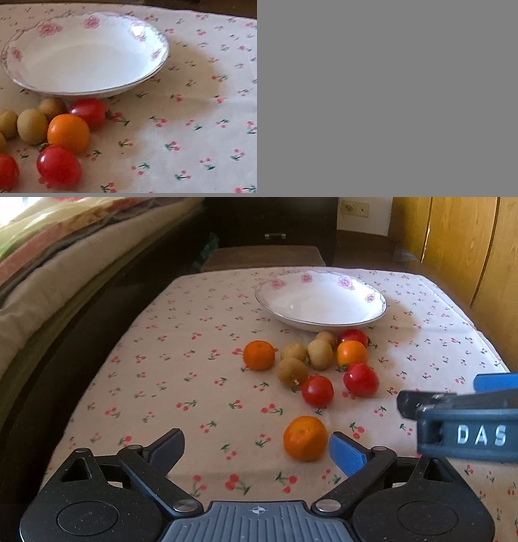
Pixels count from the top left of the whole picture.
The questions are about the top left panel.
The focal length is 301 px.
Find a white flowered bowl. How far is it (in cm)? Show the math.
Location: (160, 54)
Endpoints: (0, 59), (169, 46)
Apparent span = √((169 - 0)² + (59 - 46)²) = 169 px
True span ≈ 18.5 cm
Distance from the camera = focal length × true span / apparent span = 301 × 18.5 / 169 = 32.9 cm
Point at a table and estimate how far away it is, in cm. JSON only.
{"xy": [249, 111], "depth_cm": 28.9}
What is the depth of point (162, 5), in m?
1.000
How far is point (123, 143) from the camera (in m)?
0.265
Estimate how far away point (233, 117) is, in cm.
28.5
